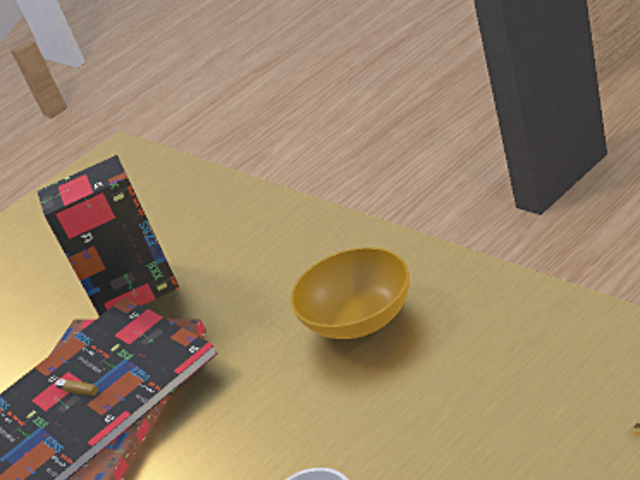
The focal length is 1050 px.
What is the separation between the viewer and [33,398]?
1061 millimetres

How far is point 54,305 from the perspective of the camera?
1.247 metres

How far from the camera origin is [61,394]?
1053mm

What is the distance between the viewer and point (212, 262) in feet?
4.011

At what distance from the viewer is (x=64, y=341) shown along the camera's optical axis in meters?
1.148

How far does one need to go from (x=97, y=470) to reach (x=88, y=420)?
6.1 cm

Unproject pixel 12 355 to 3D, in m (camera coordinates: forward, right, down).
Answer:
(1.187, -0.353, 0.132)

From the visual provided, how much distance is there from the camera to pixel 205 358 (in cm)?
104.6

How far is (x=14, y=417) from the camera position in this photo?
3.427 ft

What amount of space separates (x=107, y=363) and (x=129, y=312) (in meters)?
0.081

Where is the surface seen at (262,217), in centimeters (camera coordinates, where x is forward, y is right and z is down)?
(127.0, -7.0, -2.6)

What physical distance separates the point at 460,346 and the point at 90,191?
424mm

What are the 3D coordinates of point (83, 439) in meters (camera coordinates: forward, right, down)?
(0.986, -0.227, 0.191)

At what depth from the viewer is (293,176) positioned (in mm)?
2925

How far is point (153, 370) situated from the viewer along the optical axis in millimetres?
1041
